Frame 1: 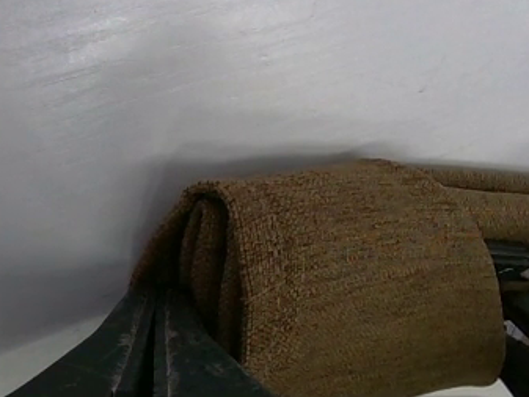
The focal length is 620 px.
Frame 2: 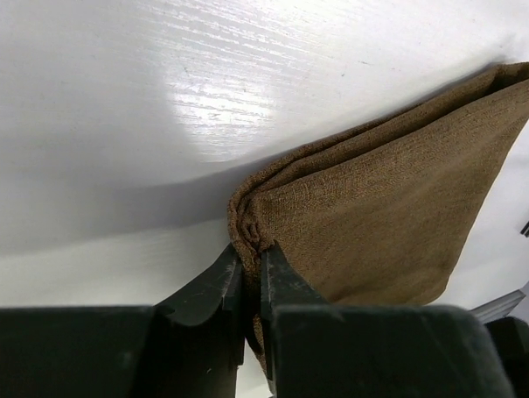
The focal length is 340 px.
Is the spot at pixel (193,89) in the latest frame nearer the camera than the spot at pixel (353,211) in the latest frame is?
Yes
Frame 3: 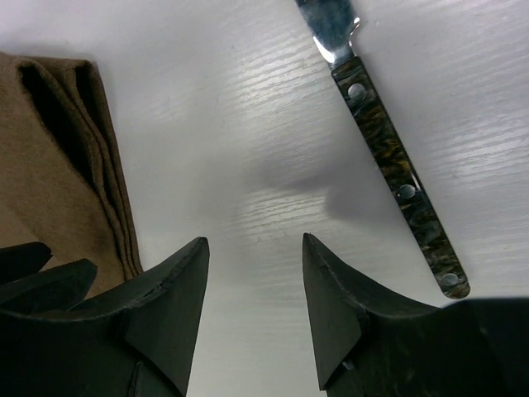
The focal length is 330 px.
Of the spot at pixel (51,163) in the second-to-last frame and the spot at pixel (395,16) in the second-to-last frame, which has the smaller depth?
The spot at pixel (51,163) in the second-to-last frame
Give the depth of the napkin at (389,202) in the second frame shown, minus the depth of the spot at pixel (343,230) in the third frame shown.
0.039 m
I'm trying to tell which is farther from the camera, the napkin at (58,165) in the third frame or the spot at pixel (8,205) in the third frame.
The spot at pixel (8,205) in the third frame
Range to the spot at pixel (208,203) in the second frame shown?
Approx. 0.153 m
